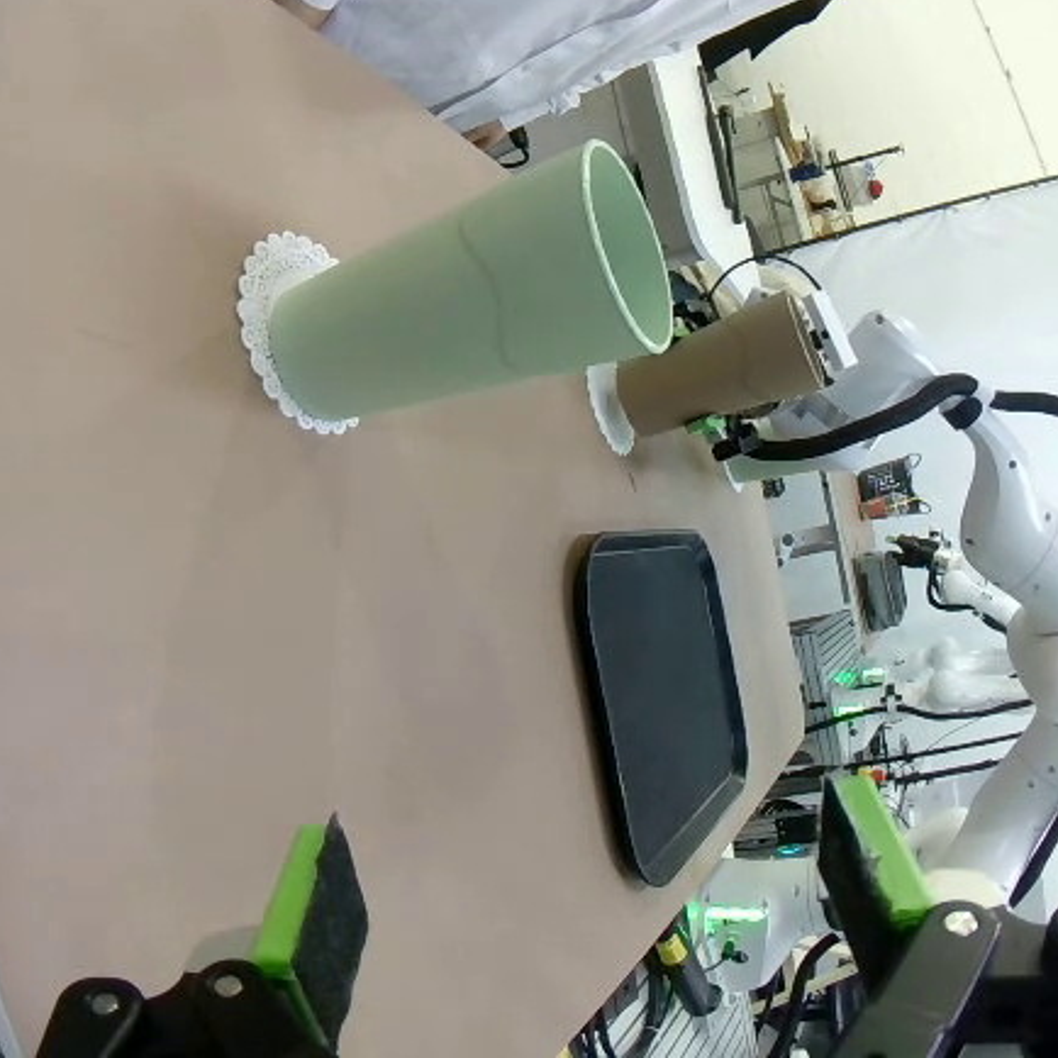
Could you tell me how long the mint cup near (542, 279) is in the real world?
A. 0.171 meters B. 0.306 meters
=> A. 0.171 meters
